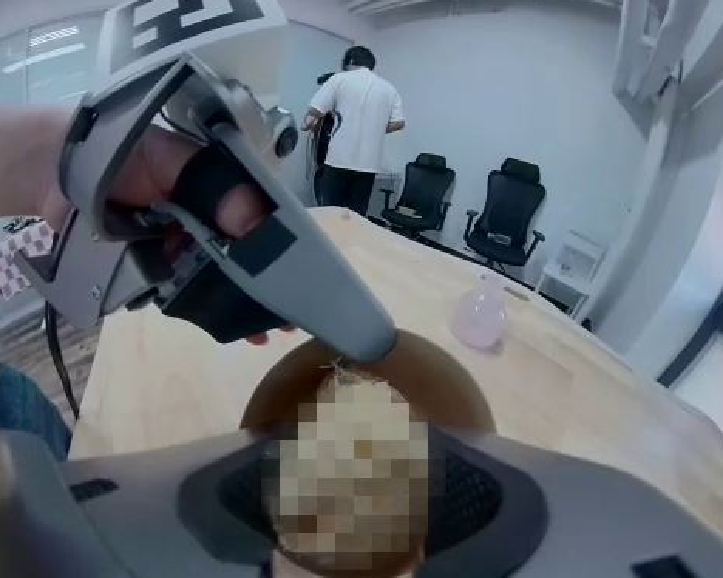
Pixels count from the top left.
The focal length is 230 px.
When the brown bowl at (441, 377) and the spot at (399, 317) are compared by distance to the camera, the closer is the brown bowl at (441, 377).
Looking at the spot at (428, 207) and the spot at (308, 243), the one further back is the spot at (428, 207).
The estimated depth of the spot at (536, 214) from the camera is 176.7 centimeters.
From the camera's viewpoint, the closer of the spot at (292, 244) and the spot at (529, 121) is the spot at (292, 244).
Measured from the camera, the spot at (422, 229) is 209.8 centimeters away.
